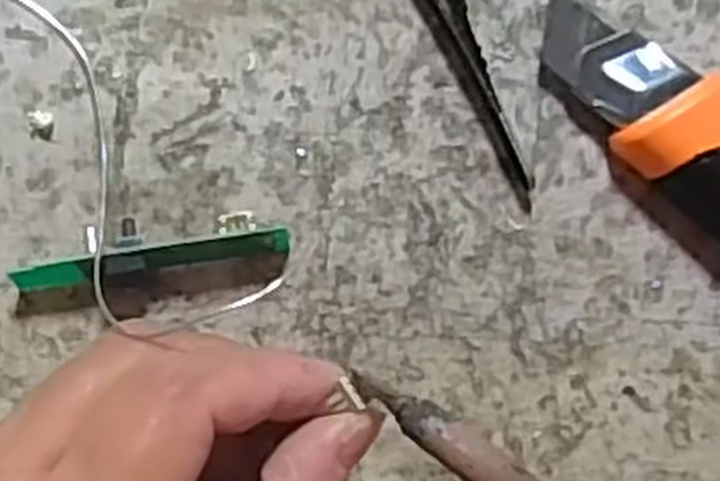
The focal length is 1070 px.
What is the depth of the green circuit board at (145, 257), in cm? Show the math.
Opposite edges: (9, 275), (288, 232)
True size ≈ 6.3 cm
Size in pixels = √((288 - 9)² + (275 - 232)²) = 282 px
Depth = focal length × true size / size in pixels = 1070 × 6.3 / 282 = 23.9 cm
